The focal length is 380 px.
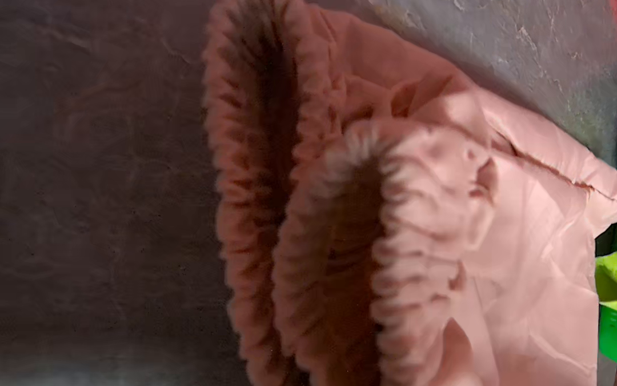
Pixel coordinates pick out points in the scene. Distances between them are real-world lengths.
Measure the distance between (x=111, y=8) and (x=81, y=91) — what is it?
2.3cm

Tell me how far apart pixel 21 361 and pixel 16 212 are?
0.036 metres

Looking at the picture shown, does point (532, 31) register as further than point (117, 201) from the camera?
Yes

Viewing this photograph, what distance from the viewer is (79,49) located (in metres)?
0.115

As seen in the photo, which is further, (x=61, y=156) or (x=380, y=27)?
(x=380, y=27)

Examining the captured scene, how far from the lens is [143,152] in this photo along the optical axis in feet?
0.410

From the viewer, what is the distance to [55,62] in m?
0.112

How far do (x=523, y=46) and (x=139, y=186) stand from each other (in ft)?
0.945

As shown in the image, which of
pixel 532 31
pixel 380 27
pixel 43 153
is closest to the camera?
pixel 43 153

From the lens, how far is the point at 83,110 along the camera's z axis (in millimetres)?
116

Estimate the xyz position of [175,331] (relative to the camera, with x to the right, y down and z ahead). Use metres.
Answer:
(-0.043, 0.043, 0.132)

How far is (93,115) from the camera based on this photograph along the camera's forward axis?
117 mm

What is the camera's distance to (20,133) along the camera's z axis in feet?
0.354

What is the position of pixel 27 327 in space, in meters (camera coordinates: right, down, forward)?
(-0.072, 0.033, 0.110)

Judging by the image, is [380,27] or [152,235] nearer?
[152,235]

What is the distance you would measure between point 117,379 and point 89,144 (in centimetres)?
6.5

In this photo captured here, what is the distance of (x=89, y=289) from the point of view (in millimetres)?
118

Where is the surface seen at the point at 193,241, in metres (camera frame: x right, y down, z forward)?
(-0.037, 0.016, 0.135)

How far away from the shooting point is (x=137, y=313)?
0.126m

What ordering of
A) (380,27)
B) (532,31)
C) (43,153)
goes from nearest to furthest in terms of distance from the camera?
1. (43,153)
2. (380,27)
3. (532,31)

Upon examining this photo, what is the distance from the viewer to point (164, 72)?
5.03 inches

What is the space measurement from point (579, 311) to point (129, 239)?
33.4cm

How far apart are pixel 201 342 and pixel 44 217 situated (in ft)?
0.195
